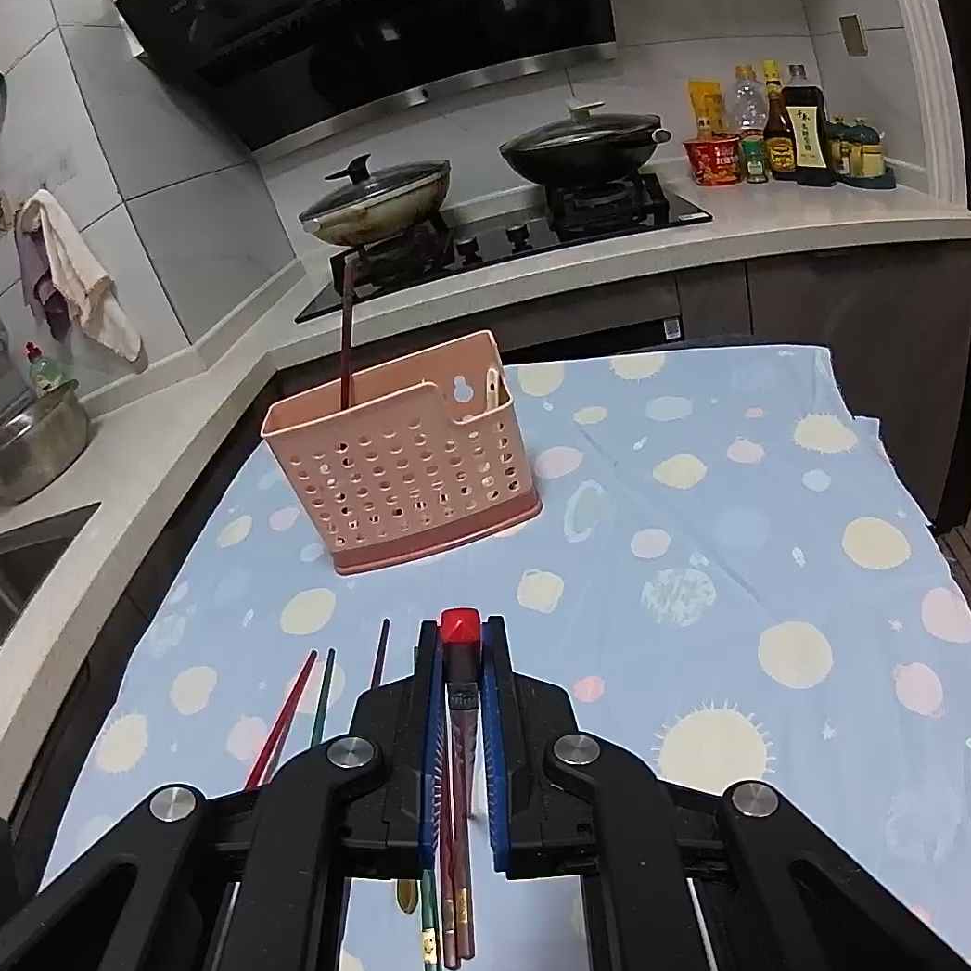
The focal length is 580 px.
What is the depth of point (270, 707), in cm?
39.0
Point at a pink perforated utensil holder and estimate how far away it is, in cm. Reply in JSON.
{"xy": [415, 471], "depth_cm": 43.5}
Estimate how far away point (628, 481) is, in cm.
47.1
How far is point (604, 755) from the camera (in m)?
0.073
